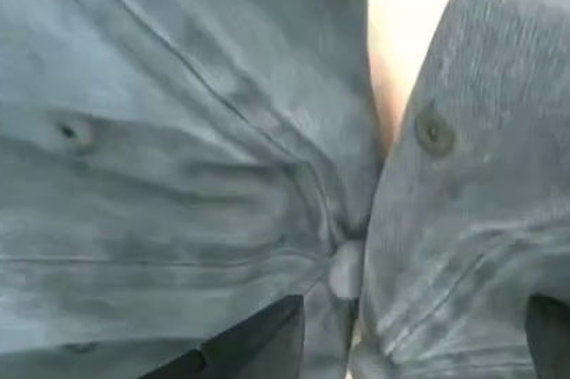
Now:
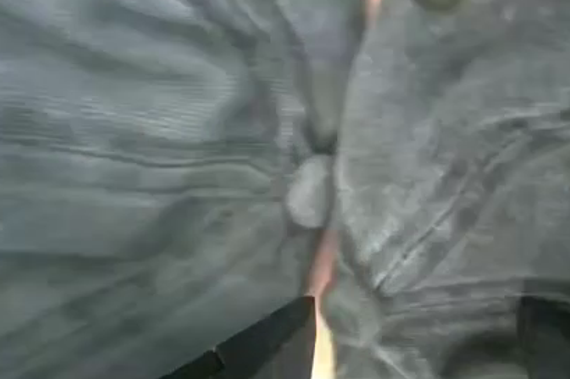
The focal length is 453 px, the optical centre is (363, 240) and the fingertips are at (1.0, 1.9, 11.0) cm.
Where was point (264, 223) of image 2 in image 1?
[312, 298]
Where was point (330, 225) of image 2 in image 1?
[361, 299]
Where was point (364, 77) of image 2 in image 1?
[384, 190]
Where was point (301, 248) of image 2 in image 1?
[342, 316]
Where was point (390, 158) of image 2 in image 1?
[403, 252]
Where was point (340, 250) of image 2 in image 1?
[366, 321]
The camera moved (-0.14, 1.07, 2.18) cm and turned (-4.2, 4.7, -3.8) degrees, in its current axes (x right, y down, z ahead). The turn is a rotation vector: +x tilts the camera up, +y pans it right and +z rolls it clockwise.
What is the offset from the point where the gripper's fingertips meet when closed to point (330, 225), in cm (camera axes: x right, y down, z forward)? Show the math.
Same point in image 1: (361, 299)
Lens distortion: small
With the camera's turn undone = (361, 299) rotated by (4.2, -4.7, 3.8) degrees = (321, 264)
Parallax in y = 264 - 225 = 39 px
Pixels from centre = 264 - 240 = 24 px
Depth = (focal length · move down - pixels from centre · move ahead) / parallax = (453 · 1.07 - 24 · 2.18) / 39 = (484.71 - 52.32) / 39 = 432.39 / 39 = 11.1 cm
Right of the camera = (x - centre x) · depth / focal length = (330 - 363) · 11.1 / 453 = -0.8 cm
Down from the camera = (y - centre y) · depth / focal length = (225 - 240) · 11.1 / 453 = -0.4 cm
Offset = (right, down, depth) - fingertips = (-0.8, -0.4, 11.1) - (1.0, 1.9, 11.0) = (-1.8, -2.3, 0.1) cm
If I closed now, would that point be between the fingertips? no
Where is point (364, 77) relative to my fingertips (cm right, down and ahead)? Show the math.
Same point in image 1: (384, 190)
Lens distortion: small
With the camera's turn undone = (384, 190) rotated by (4.2, -4.7, 3.8) degrees = (351, 156)
Parallax in y = 156 - 77 = 79 px
Pixels from centre = 156 - 240 = -84 px
Depth = (focal length · move down - pixels from centre · move ahead) / parallax = (453 · 1.07 - (-84) · 2.18) / 79 = (484.71 - (-183.12)) / 79 = 667.83 / 79 = 8.5 cm
Right of the camera = (x - centre x) · depth / focal length = (364 - 363) · 8.5 / 453 = 0.0 cm
Down from the camera = (y - centre y) · depth / focal length = (77 - 240) · 8.5 / 453 = -3.1 cm
Offset = (right, down, depth) - fingertips = (0.0, -3.1, 8.5) - (1.0, 1.9, 11.0) = (-1.0, -5.0, -2.5) cm
If I closed now, would that point be between the fingertips? no
